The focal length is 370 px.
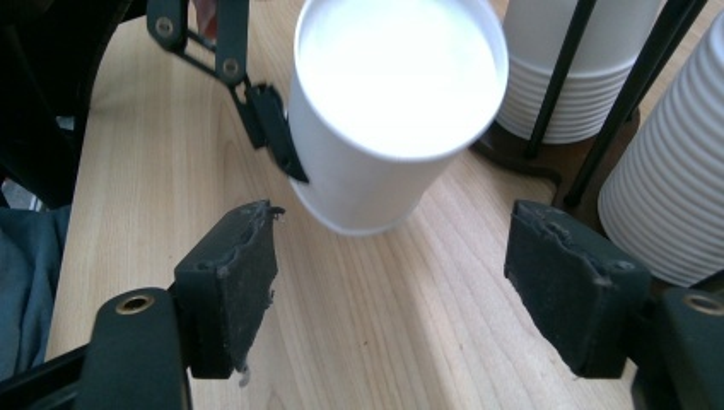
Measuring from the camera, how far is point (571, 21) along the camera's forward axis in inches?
6.03

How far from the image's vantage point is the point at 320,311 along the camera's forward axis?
0.659 ft

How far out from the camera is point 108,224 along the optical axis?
0.856ft

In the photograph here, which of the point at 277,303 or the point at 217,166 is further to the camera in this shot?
the point at 217,166

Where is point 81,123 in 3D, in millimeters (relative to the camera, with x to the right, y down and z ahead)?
(-255, -74, 335)

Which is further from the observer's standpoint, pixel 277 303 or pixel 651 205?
pixel 277 303

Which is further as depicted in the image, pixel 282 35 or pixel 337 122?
pixel 282 35

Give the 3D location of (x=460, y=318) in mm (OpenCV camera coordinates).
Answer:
(50, 58, 187)

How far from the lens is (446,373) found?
174 millimetres

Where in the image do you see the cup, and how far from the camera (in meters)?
(385,110), 0.116 meters

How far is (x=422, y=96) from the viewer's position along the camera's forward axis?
0.118m

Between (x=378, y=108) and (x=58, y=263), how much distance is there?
0.266 meters

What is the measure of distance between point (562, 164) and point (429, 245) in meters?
0.090

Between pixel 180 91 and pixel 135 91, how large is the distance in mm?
49

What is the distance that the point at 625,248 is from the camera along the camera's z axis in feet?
0.584

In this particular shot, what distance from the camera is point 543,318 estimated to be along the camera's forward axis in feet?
0.273

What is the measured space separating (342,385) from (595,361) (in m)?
0.135

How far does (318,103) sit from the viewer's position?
11.4cm
